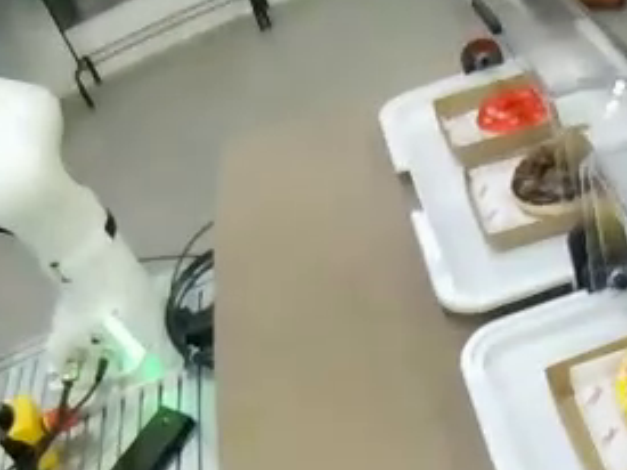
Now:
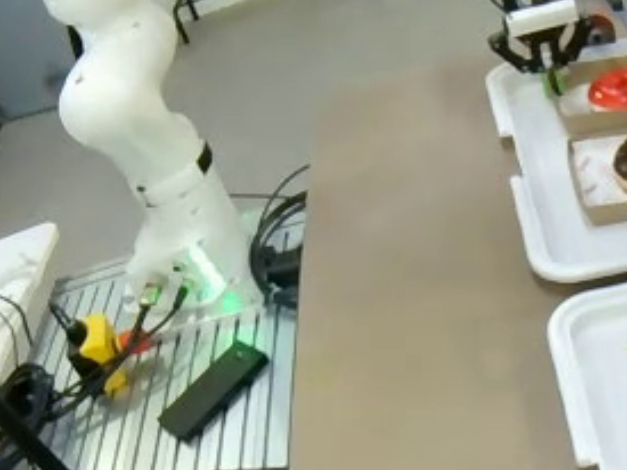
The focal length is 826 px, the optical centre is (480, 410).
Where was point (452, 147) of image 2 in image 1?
[352, 188]
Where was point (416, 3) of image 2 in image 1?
[312, 42]
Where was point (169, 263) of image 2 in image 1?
[87, 336]
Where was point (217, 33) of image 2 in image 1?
[121, 93]
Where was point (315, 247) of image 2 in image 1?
[225, 304]
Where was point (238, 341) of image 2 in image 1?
[163, 406]
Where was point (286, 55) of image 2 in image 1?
[190, 109]
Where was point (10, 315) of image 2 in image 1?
out of view
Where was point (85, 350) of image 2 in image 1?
[14, 433]
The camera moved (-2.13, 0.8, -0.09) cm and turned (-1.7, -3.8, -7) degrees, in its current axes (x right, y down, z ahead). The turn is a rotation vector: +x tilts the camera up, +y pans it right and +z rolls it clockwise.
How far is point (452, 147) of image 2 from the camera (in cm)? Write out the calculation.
In image 1: (352, 188)
Lens distortion: too large to triangulate
Depth by eye ≈ 97.3 cm
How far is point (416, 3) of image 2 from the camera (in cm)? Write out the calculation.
In image 1: (312, 42)
Lens distortion: too large to triangulate
Depth by eye ≈ 350.8 cm
